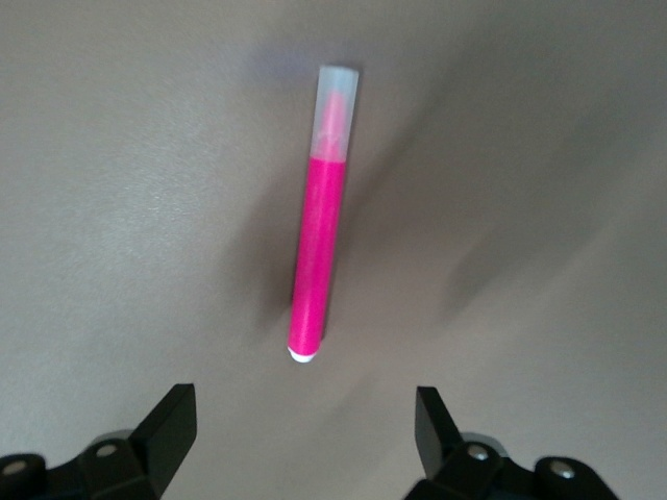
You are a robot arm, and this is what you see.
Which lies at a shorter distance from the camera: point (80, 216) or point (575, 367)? Point (80, 216)
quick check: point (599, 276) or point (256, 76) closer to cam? Point (256, 76)
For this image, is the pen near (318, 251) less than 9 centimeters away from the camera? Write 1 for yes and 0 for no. 0
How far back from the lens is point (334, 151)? Roughly 16.4 centimeters
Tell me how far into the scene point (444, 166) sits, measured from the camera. Roughly 17.9 centimeters
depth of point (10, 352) Roughly 19.5 centimeters
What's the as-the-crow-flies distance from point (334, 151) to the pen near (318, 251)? Roughly 4.3 centimeters
